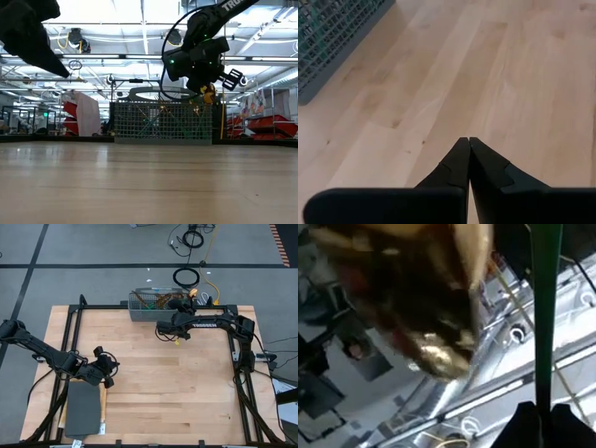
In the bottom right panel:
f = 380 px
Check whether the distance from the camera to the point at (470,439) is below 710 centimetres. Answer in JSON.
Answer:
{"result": true}
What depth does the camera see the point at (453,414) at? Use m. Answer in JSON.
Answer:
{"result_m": 3.821}
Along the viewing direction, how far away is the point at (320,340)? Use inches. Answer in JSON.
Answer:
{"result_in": 151.7}
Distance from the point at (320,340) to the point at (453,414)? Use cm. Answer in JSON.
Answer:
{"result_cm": 146.3}
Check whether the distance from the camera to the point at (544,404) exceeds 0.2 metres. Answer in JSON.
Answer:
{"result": false}
